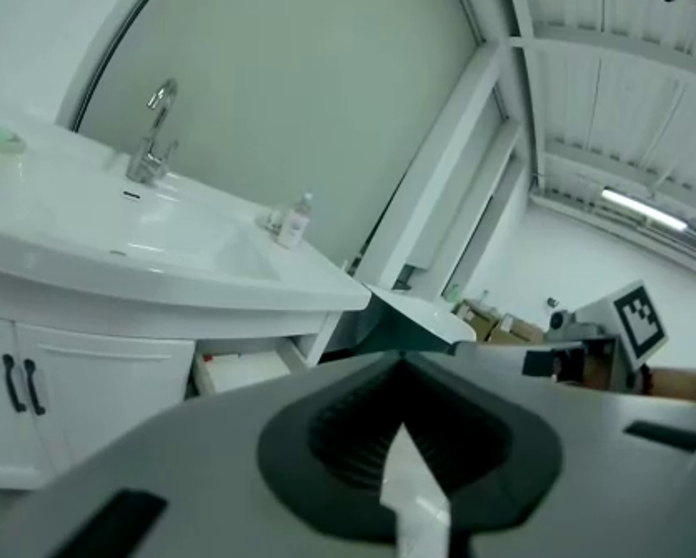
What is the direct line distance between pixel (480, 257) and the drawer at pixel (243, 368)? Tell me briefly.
About 2.74 m, straight-line.

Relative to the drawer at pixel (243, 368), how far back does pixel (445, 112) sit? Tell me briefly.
I'd say 0.74 m.

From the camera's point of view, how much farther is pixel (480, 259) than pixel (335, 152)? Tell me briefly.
It's 1.54 m farther away.

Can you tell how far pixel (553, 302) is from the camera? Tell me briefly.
Looks like 3.01 m.

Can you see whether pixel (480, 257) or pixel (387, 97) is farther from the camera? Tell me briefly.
My answer is pixel (480, 257).

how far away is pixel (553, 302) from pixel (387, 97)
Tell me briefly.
roughly 3.72 m

